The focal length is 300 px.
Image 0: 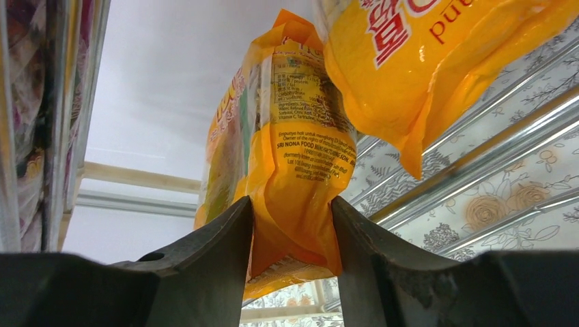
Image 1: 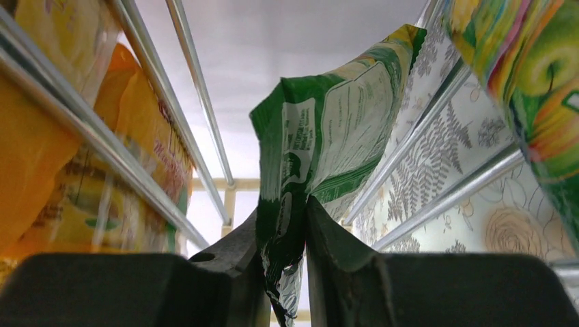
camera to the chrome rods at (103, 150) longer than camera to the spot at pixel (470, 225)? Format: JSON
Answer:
{"estimate": false}
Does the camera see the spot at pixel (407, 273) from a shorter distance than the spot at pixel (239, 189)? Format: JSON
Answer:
{"estimate": true}
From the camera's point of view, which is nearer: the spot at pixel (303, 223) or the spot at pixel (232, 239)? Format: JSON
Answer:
{"estimate": "spot at pixel (232, 239)"}
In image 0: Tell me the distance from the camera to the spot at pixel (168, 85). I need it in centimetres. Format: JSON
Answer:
{"estimate_cm": 39}
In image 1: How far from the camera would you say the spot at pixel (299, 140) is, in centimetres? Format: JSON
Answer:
{"estimate_cm": 10}
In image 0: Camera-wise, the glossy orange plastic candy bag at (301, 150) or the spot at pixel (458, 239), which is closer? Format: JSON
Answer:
{"estimate": "glossy orange plastic candy bag at (301, 150)"}
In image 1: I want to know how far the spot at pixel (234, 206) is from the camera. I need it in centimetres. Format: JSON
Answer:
{"estimate_cm": 41}
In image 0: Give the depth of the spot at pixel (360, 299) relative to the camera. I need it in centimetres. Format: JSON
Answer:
{"estimate_cm": 8}
